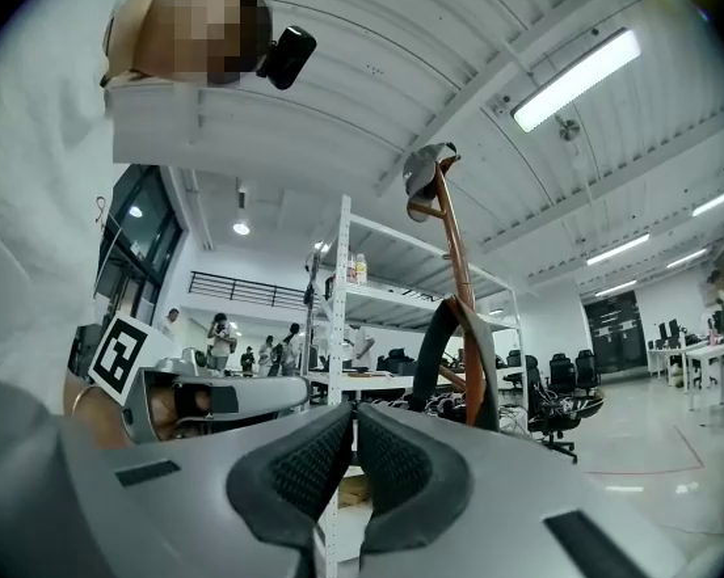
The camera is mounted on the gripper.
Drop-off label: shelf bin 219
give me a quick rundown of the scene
It's a large bright indoor workspace with a metal shelving unit and an upright stand with a cap on it in front of the gripper. Someone in a white top is close by on the left, with more people in the background. Office chairs and desks are over on the right.
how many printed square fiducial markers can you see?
Just one.
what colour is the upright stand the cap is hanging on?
It's orange-brown.
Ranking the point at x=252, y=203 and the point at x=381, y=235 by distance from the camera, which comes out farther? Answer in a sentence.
Ranking the point at x=252, y=203 and the point at x=381, y=235 by depth, the farther comes out as the point at x=252, y=203.
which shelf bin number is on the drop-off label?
It's shelf bin 219.
